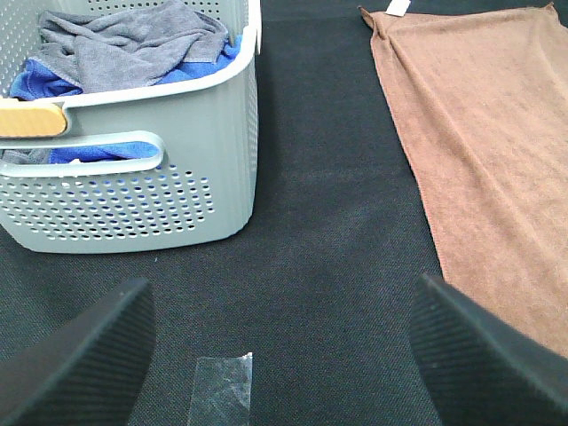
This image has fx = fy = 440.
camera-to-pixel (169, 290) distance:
39.9 centimeters
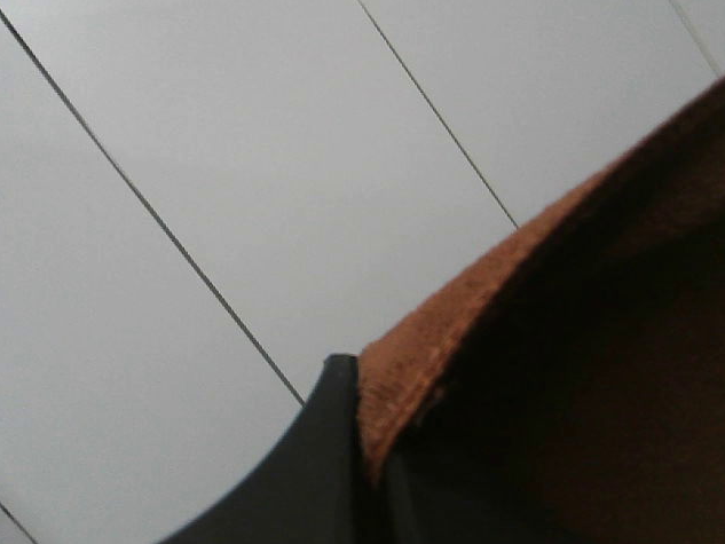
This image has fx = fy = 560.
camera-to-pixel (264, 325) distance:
78.6 centimeters
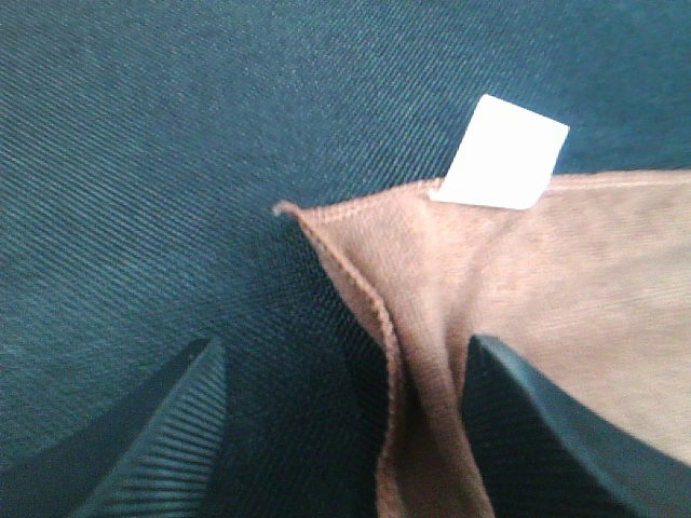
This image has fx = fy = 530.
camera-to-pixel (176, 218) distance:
16.0 centimeters
